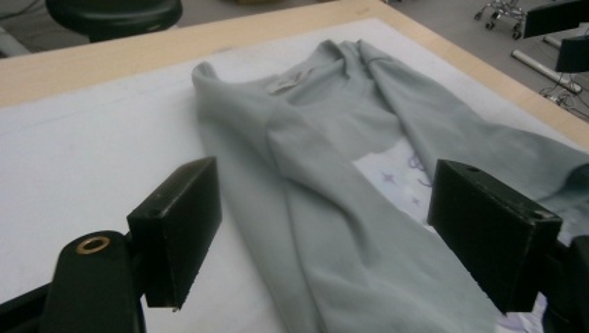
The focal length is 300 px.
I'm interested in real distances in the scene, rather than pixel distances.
How far is the spot at pixel (521,178) away from the spot at pixel (363,92)?
About 6.1 inches.
Quick check: how far is the spot at pixel (131,189) from the spot at pixel (14,42)?
About 56.3 inches.
The spot at pixel (363,92) is how far from the camera?
About 11.4 inches.
What's the z-distance of the spot at pixel (107,103) from the camera?
About 8.7 inches.
How far is the spot at pixel (14,42) from me, looking through this camera?
About 44.5 inches.
What's the length of the vector from the spot at pixel (107,103) to the spot at pixel (157,89)?
About 1.5 inches.
